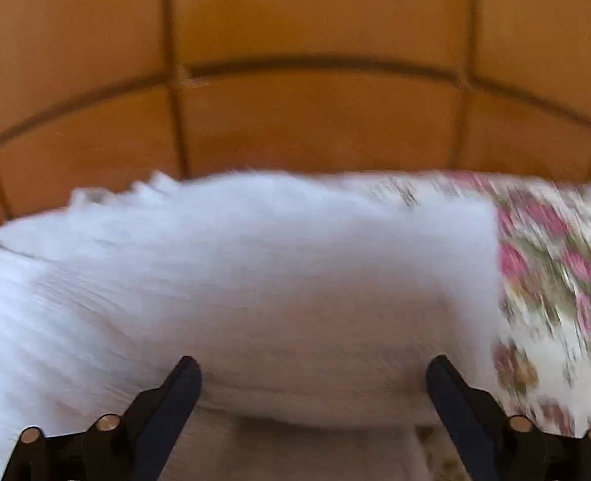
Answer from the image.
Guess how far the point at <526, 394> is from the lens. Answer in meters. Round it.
0.11 m
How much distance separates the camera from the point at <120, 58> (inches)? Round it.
12 in
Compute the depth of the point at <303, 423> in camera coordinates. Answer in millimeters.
115 mm
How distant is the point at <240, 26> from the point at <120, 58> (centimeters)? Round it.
16 cm
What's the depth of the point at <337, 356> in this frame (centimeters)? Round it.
14 cm
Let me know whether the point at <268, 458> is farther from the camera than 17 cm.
no
